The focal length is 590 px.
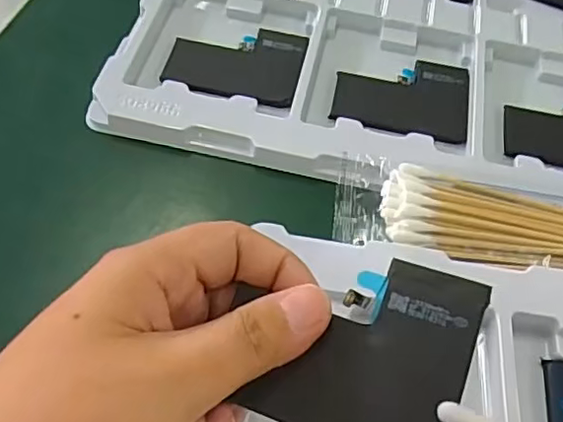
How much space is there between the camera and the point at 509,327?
0.772ft

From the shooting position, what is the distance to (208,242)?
0.618ft

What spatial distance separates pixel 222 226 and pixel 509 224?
16.1cm

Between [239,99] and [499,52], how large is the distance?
6.55 inches

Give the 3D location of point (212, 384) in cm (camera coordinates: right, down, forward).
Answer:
(-1.9, 4.9, 16.6)

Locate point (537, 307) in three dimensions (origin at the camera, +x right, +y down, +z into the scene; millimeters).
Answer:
(105, 39, 241)

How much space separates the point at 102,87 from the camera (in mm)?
318

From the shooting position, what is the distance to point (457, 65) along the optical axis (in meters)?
0.366

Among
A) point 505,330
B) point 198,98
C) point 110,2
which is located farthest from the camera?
point 110,2

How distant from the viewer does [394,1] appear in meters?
0.378

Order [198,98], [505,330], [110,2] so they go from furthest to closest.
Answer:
[110,2], [198,98], [505,330]

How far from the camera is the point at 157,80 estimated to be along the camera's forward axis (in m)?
0.332

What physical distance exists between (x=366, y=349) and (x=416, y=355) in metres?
0.015

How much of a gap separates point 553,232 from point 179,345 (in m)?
0.207

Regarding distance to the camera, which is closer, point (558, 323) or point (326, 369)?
point (326, 369)

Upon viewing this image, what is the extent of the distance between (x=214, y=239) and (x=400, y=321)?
2.54 inches

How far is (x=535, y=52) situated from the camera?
1.202ft

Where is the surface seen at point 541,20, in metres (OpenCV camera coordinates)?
(0.167, -0.122, 0.379)

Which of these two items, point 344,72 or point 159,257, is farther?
point 344,72

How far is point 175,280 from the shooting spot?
7.00 inches

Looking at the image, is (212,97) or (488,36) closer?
(212,97)

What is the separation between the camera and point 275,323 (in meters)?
0.176

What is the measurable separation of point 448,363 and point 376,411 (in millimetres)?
26
